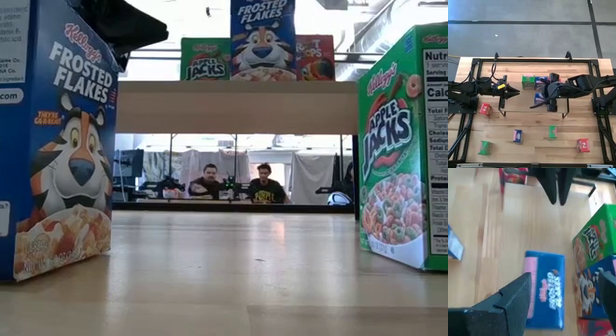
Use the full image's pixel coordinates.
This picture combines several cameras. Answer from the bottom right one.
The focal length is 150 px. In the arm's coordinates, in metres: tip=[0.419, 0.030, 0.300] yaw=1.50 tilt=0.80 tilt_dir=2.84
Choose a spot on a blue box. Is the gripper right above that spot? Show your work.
Blue box: at (544, 288)
Where the gripper would land: (555, 287)
Error right in the picture ≈ -0.011 m
Error up in the picture ≈ -0.002 m
Picture right, in the arm's axes = (cos(yaw), sin(yaw)) = (cos(1.50), sin(1.50)) = (0.071, 0.997)
Picture up, in the arm's axes = (-sin(yaw), cos(yaw)) = (-0.997, 0.071)
Move = error right × picture right + error up × picture up = -0.011 × (0.071, 0.997) + (-0.002) × (-0.997, 0.071) = (0.001, -0.011) m
Target = tip + move = (0.419, 0.030) + (0.001, -0.011) = (0.420, 0.019) m
Length of the move = √(0.001² + (-0.011)²) = 0.011 m
Lined up (within 0.02 m)? 0.011 < 0.02, so yes
